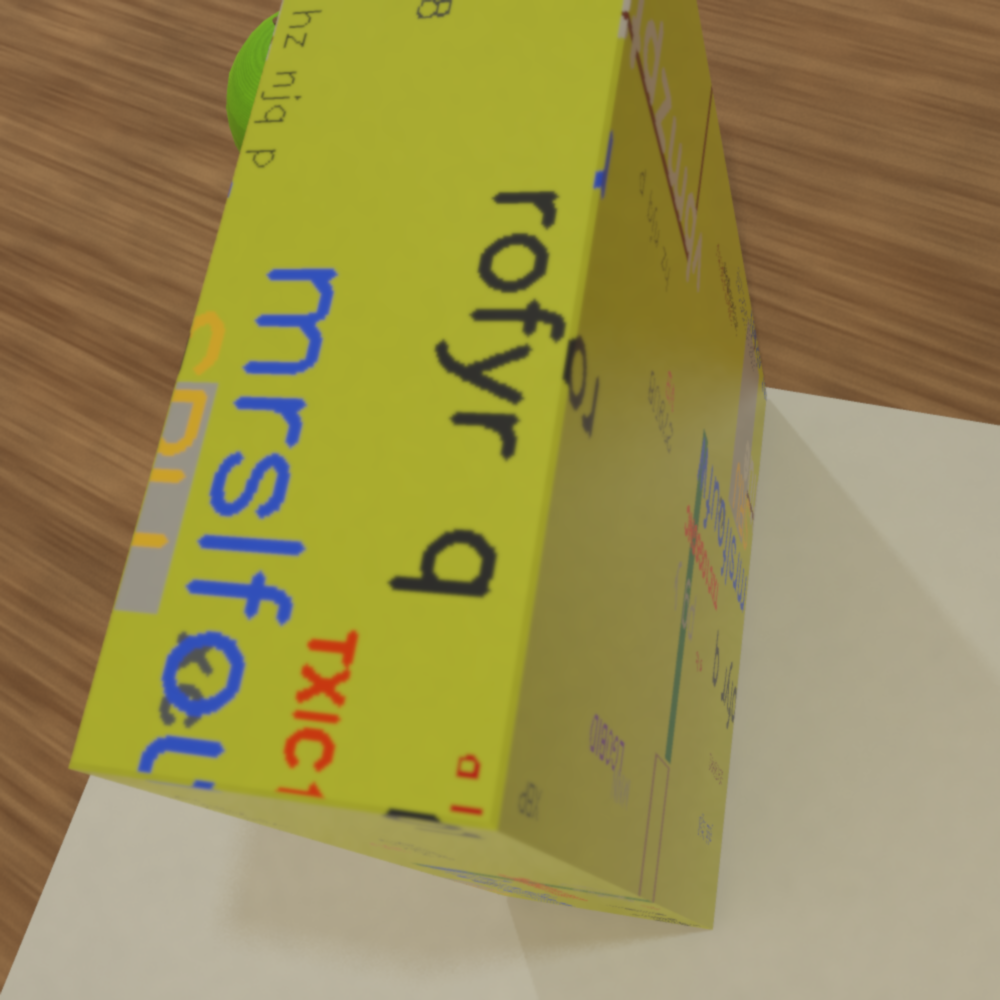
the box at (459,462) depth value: 6.1 in
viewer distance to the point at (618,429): 7.2 in
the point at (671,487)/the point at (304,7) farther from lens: the point at (671,487)
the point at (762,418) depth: 14.3 in
